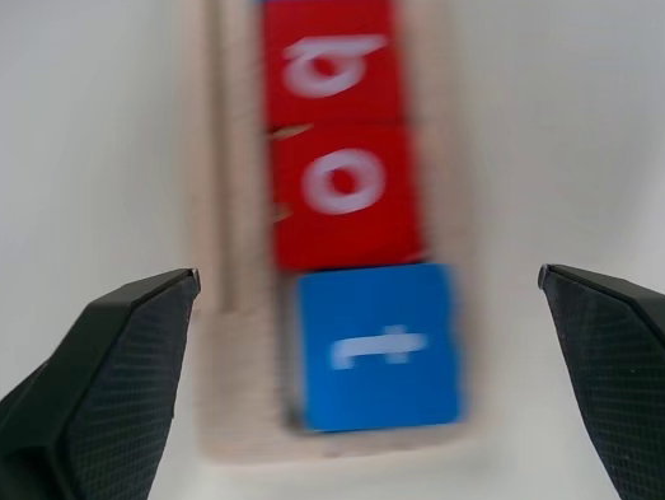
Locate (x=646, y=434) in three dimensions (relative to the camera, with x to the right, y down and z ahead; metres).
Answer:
(0.043, 0.026, 0.068)

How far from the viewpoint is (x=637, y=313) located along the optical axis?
0.227ft

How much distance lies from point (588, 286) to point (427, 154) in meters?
0.048

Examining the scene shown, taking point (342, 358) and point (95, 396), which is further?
point (342, 358)

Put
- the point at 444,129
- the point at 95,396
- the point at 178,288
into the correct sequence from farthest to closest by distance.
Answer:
the point at 444,129 > the point at 178,288 > the point at 95,396

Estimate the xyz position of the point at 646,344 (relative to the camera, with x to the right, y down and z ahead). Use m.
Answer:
(0.043, 0.013, 0.067)

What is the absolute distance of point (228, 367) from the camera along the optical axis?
4.07 inches

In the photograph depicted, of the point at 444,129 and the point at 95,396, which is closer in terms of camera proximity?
the point at 95,396

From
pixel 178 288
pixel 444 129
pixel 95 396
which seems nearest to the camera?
pixel 95 396

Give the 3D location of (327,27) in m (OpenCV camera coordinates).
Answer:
(-0.001, -0.049, 0.111)

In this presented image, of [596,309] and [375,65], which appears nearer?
[596,309]

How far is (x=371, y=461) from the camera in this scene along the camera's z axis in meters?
0.109

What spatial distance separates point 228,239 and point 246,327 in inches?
0.74

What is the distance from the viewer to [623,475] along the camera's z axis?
7.5cm

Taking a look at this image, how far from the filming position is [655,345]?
65mm

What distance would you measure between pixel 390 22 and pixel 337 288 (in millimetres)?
61

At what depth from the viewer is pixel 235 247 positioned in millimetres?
106

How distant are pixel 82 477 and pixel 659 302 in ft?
0.266

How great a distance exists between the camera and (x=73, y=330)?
70mm

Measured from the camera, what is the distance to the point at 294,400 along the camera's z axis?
10.1 cm

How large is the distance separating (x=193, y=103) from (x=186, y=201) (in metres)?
0.026

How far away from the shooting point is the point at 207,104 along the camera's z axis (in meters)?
0.111

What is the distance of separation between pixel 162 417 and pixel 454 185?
0.260 ft
